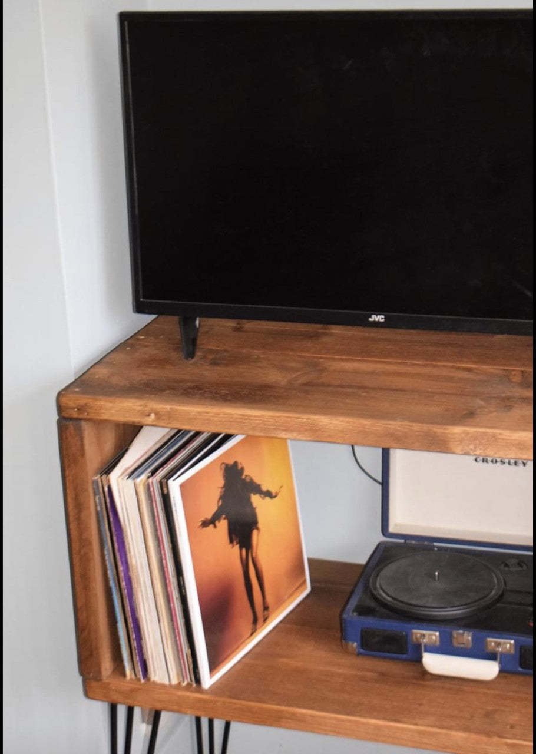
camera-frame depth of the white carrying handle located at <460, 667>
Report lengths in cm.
Close to 223.1 centimeters.
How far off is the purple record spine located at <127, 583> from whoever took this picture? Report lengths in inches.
Estimated at 87.6 inches.
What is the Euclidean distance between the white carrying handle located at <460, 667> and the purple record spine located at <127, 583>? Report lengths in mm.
The distance is about 520 millimeters.
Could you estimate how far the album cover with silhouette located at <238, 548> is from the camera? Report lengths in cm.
229.0 centimeters.
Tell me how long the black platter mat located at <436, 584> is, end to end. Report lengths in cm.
Approximately 21.1 centimeters.
